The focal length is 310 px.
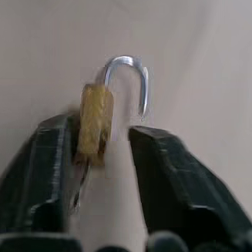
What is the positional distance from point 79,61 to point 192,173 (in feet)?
0.209

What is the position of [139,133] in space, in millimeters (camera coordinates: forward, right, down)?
(98, 4, 2)

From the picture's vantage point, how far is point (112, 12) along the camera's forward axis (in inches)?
5.28

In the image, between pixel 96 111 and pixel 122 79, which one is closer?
pixel 96 111

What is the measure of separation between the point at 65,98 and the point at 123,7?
6.0cm

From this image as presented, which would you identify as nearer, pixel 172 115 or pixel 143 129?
pixel 143 129

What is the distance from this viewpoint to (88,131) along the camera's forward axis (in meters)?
0.096

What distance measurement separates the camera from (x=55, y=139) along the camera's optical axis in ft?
0.274

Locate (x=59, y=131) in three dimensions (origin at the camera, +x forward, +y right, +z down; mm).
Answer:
(87, -20, 2)

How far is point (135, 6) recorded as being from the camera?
0.475ft

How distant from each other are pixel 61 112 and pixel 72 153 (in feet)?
0.052

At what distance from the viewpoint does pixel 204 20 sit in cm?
18.5

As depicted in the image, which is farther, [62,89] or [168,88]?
[168,88]

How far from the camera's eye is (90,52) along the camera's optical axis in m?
0.119

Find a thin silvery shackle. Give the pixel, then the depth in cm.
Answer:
(145, 89), 13.4 cm

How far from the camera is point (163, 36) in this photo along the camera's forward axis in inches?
6.03

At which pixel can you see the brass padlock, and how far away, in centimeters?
(94, 122), 9.7 centimeters

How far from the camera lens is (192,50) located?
168mm

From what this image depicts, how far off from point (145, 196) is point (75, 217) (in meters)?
0.025
